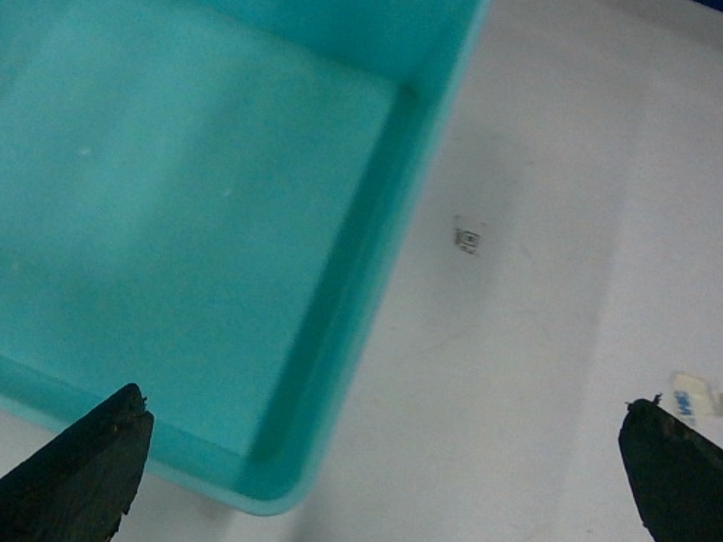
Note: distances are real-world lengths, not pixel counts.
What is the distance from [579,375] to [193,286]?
7.82 inches

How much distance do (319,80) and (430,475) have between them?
0.22 metres

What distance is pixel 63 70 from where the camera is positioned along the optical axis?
1.009ft

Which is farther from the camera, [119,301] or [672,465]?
[119,301]

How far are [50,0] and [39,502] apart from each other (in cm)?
34.1

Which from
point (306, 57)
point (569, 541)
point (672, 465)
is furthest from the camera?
point (306, 57)

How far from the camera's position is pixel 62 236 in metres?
0.28

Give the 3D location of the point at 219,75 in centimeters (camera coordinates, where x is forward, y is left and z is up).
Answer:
(32.1, 8.1, 11.1)

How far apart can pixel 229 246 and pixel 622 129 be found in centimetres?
24.5

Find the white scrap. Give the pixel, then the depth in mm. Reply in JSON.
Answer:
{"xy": [696, 398], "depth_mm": 302}

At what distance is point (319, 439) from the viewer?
0.578 ft

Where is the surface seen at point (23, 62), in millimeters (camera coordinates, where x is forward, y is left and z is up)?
(305, 185, 115)

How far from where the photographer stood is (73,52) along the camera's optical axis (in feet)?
1.02

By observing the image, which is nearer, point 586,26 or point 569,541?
point 569,541

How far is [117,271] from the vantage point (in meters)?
0.28

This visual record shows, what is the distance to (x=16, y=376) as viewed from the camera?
0.812ft

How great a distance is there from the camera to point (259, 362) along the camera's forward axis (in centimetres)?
27.0

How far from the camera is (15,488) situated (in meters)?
0.07
